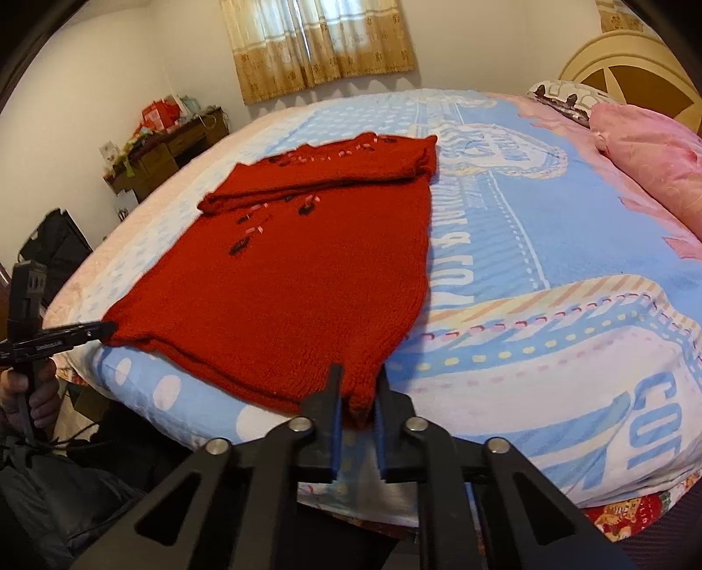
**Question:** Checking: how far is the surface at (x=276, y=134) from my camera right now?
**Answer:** The surface at (x=276, y=134) sits about 28.3 in away.

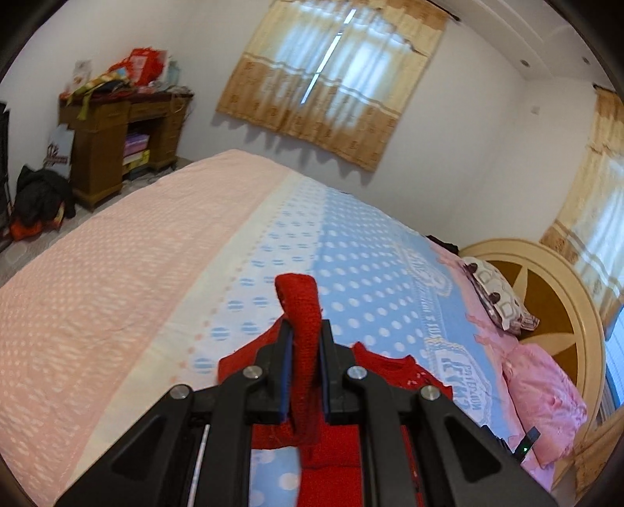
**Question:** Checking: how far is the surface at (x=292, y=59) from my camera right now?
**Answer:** The surface at (x=292, y=59) sits about 57.3 in away.

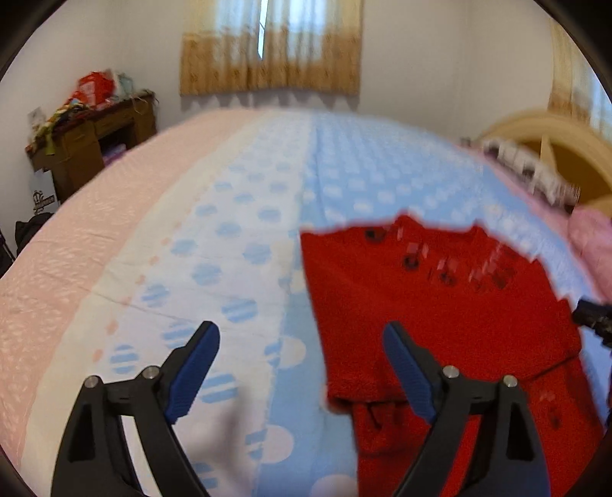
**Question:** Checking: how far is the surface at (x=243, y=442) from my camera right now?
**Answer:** The surface at (x=243, y=442) sits about 4.2 in away.

